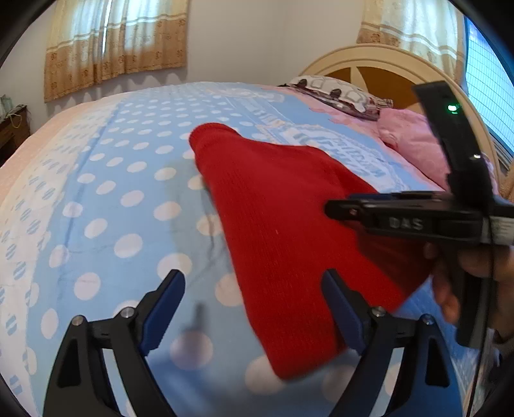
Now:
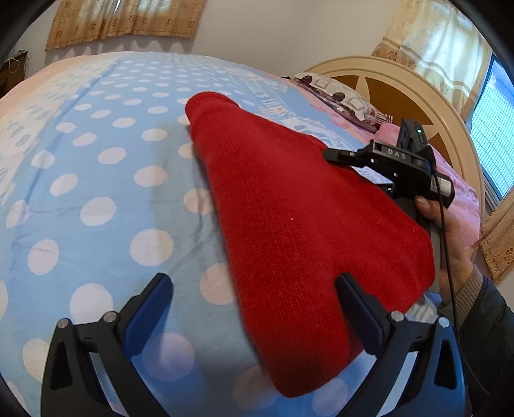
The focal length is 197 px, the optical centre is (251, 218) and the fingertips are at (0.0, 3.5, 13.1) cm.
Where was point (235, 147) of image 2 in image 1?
[231, 176]
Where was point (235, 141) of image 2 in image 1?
[231, 170]
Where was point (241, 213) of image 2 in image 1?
[237, 231]
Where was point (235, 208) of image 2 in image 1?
[233, 228]
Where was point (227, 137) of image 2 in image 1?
[224, 167]
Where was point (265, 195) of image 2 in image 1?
[255, 215]
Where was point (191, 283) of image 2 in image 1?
[208, 291]
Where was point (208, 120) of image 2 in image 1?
[208, 152]
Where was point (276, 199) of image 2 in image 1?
[264, 216]
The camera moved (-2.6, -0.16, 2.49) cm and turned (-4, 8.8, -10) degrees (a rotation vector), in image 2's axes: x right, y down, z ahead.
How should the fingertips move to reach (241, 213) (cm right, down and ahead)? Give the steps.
Match in image 1: (237, 231)
Lens distortion: small
Corrected for the turn = (237, 231) rotated by (4, -8.8, 10) degrees = (205, 212)
Parallax in x = 205 − 241 = -36 px
Pixels from centre = 205 − 251 = -46 px
Depth = (focal length × move right − pixels from centre × move ahead) / parallax = (197 × (-2.6) − (-46) × 2.49) / (-36) = (-512.2 − (-114.54)) / (-36) = -397.66 / (-36) = 11.0 cm
Right of the camera = (x − centre x) × depth / focal length = (241 − 251) × 11.0 / 197 = -0.6 cm
Down from the camera = (y − centre y) × depth / focal length = (213 − 218) × 11.0 / 197 = -0.3 cm
From the fingertips = (right, down, depth) − fingertips = (-0.6, -0.3, 11.0) − (0.0, 3.5, 13.1) = (-0.6, -3.8, -2.1) cm
Is that point where the fingertips would close? no
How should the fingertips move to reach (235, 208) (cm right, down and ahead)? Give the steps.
Match in image 1: (233, 228)
Lens distortion: small
Corrected for the turn = (233, 228) rotated by (4, -8.8, 10) degrees = (202, 208)
Parallax in x = 202 − 235 = -33 px
Pixels from centre = 202 − 251 = -49 px
Depth = (focal length × move right − pixels from centre × move ahead) / parallax = (197 × (-2.6) − (-49) × 2.49) / (-33) = (-512.2 − (-122.01)) / (-33) = -390.19 / (-33) = 11.8 cm
Right of the camera = (x − centre x) × depth / focal length = (235 − 251) × 11.8 / 197 = -1.0 cm
Down from the camera = (y − centre y) × depth / focal length = (208 − 218) × 11.8 / 197 = -0.6 cm
From the fingertips = (right, down, depth) − fingertips = (-1.0, -0.6, 11.8) − (0.0, 3.5, 13.1) = (-1.0, -4.1, -1.3) cm
Is that point where the fingertips would close? no
